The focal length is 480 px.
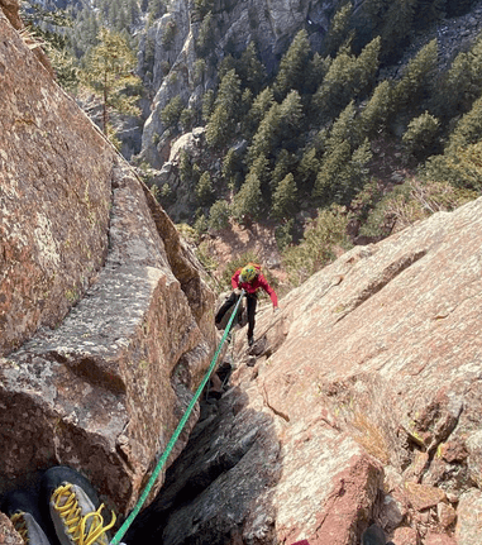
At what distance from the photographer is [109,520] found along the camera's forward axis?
415cm

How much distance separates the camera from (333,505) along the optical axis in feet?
14.4

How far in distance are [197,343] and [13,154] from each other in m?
3.76

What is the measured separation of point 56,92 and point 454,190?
45362 mm

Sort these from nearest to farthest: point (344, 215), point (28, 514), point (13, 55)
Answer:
point (28, 514)
point (13, 55)
point (344, 215)

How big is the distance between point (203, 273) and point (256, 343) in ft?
11.8

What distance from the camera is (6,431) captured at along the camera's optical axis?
150 inches

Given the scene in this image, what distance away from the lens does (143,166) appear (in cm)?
3495

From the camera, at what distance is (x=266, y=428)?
690 cm

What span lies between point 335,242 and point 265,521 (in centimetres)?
4233

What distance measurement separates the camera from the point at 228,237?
68.1 m

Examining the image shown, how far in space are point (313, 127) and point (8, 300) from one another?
74497 millimetres

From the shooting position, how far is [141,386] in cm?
481

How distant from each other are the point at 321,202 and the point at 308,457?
60970 millimetres

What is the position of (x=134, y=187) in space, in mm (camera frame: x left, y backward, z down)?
(1710, -7642, -1338)

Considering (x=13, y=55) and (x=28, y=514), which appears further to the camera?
(x=13, y=55)

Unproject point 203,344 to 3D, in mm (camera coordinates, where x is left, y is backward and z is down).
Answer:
(607, -7396, 1137)

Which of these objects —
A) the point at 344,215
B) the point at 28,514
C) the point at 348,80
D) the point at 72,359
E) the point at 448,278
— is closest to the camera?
the point at 28,514

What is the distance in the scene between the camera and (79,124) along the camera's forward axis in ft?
21.7

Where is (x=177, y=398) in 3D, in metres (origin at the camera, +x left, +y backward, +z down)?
(0.85, -6.22, 1.69)

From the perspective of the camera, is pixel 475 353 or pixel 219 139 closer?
pixel 475 353

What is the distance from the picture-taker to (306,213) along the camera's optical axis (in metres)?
65.5
